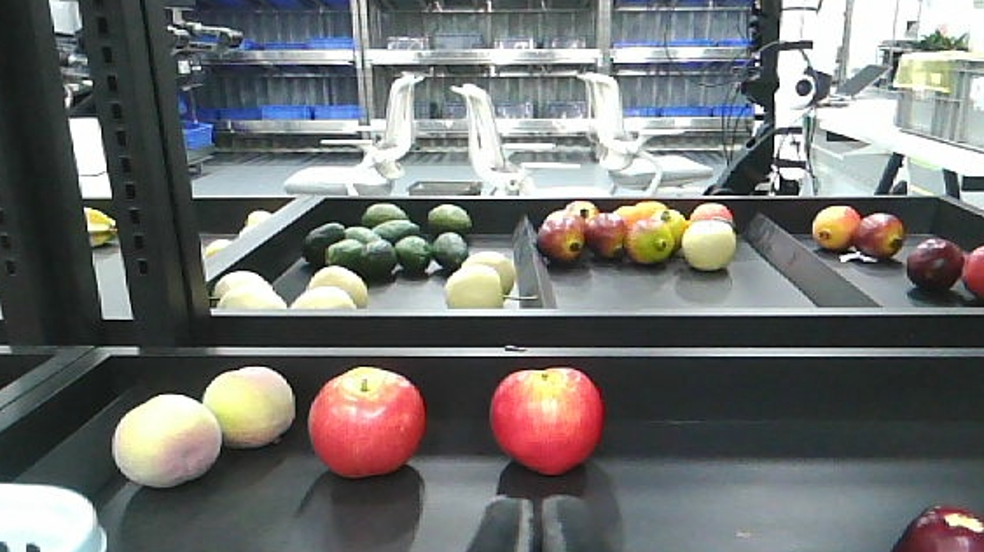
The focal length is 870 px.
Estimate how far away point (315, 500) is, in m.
0.714
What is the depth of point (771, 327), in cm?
93.8
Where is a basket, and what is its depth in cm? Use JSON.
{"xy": [42, 540], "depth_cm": 39.7}
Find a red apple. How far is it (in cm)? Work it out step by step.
Pixel: (369, 409)
Opposite edges: (308, 422), (425, 422)
Apparent size = 425 - 308 = 117 px
Physical size: about 9.7 cm
Depth = focal length * physical size / apparent size = 870 * 9.7 / 117 = 72.1 cm
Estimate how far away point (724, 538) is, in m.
0.656
